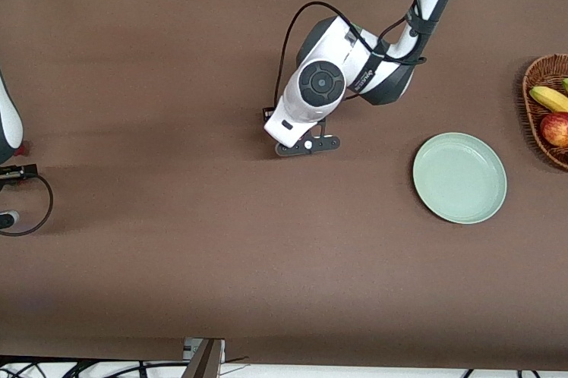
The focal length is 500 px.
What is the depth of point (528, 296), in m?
0.997
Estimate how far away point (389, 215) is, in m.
1.043
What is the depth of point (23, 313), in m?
0.982
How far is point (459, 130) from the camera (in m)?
1.094
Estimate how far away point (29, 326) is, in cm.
97.5
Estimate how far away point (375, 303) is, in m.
0.990
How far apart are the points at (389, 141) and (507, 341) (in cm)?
44.8
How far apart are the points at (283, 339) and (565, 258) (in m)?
0.607
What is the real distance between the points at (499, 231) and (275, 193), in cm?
47.3
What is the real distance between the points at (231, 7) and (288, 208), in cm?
50.4
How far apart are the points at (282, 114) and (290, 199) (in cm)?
24.8
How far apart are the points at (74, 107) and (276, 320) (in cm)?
63.1
